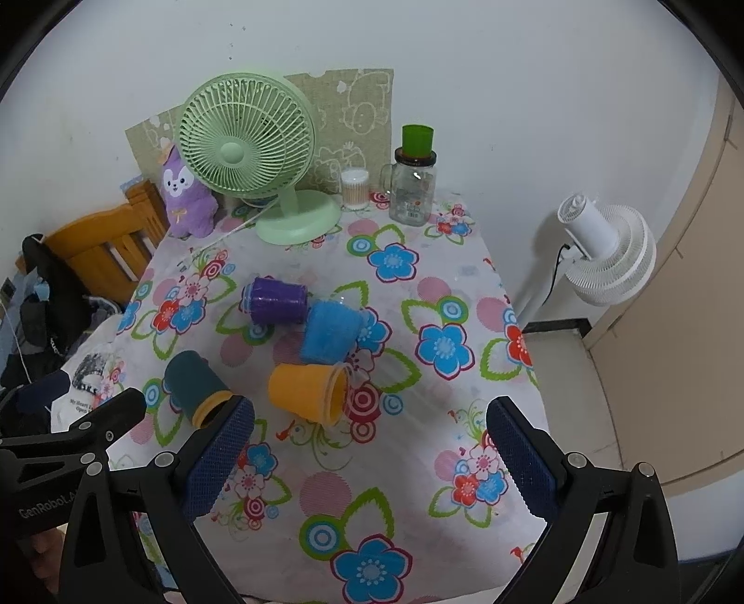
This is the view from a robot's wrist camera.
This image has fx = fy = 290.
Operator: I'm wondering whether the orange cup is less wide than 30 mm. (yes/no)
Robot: No.
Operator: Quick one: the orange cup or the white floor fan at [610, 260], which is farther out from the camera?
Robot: The white floor fan.
